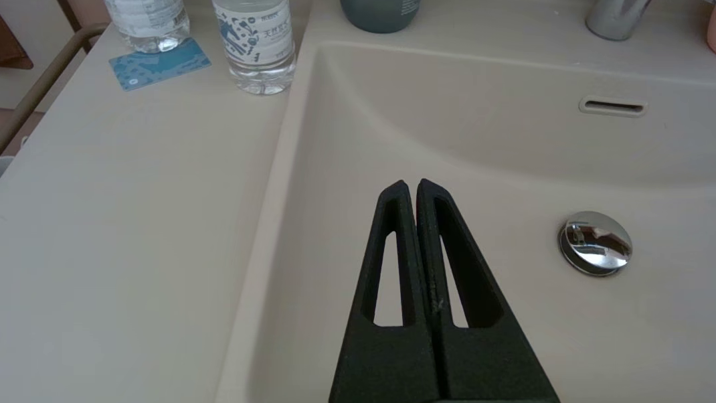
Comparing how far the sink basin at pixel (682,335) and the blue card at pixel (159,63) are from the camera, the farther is the blue card.
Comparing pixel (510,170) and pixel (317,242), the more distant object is pixel (510,170).
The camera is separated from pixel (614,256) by 41 centimeters.
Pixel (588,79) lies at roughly 41 centimeters from the camera.
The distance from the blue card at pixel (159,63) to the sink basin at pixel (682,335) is 56 centimeters.
